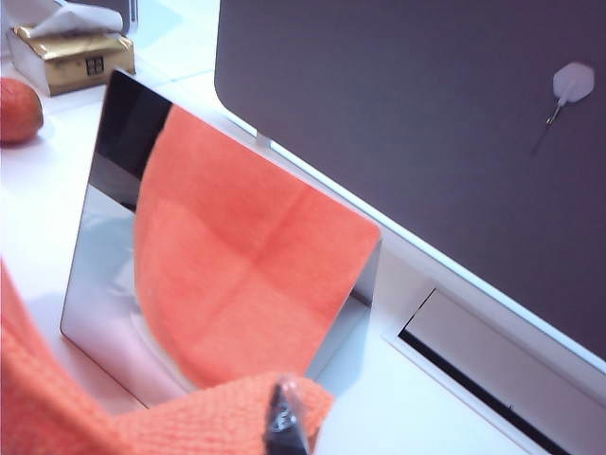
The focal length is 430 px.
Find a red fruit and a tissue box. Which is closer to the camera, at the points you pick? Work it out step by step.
Red fruit: pixel (22, 120), depth ≈ 48.6 cm
Tissue box: pixel (60, 63), depth ≈ 57.7 cm
Comparison: 48.6 < 57.7
Closer to the camera: red fruit
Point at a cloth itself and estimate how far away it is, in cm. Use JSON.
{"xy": [251, 260], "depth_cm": 24.5}
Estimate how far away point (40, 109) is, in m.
0.507
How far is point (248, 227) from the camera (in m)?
0.241
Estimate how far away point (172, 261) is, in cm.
27.0
